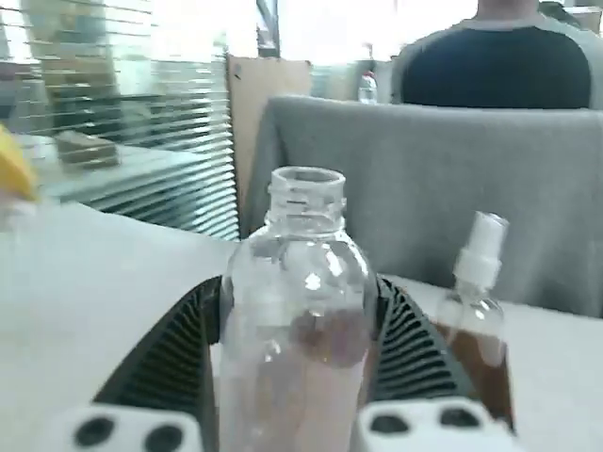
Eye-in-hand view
Q: distance between the surface at (359, 16) and the surface at (22, 334)? Give it in centimetres. Answer in JSON.
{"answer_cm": 217.9}
What's farther from the viewpoint: the surface at (449, 220) or the surface at (42, 339)? Answer in JSON.
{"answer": "surface at (449, 220)"}
How far from the camera would you say the surface at (22, 334) is? Give it in centimetres. Answer in JSON.
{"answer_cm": 39.6}
From the viewpoint of this shot, is the surface at (512, 190) under 35cm away? Answer in JSON.
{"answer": false}
Depth reading at the surface at (359, 16)? Give it in centimetres. Answer in JSON.
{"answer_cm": 216.1}
How far does the camera sit from the surface at (30, 263)? Give it in centimetres. Answer in JSON.
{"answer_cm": 53.2}
If I'm looking through this camera, how far away is the surface at (295, 287)? Give it in centimetres. Answer in JSON.
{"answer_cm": 11.7}
